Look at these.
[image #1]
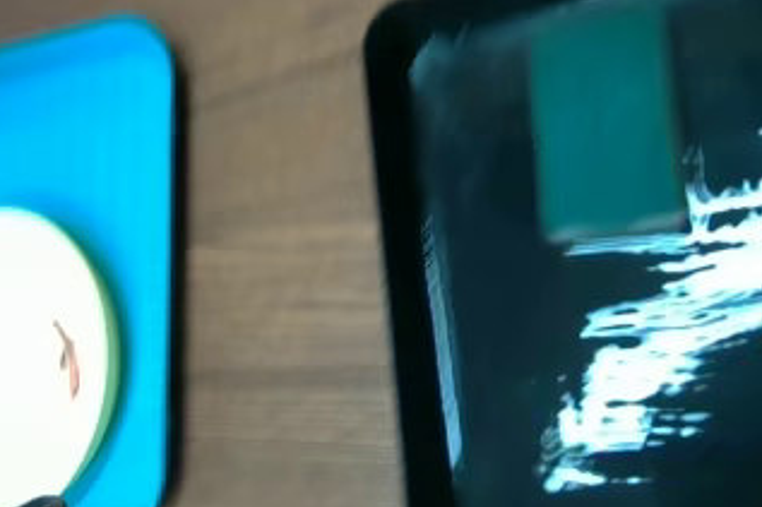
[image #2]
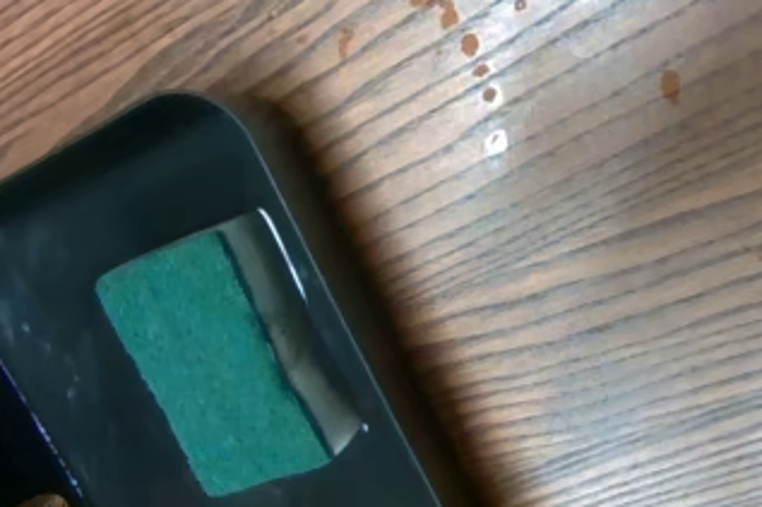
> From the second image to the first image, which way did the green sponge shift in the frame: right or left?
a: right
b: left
a
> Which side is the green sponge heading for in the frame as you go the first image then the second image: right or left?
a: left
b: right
a
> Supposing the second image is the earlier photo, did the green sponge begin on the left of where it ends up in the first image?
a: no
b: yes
b
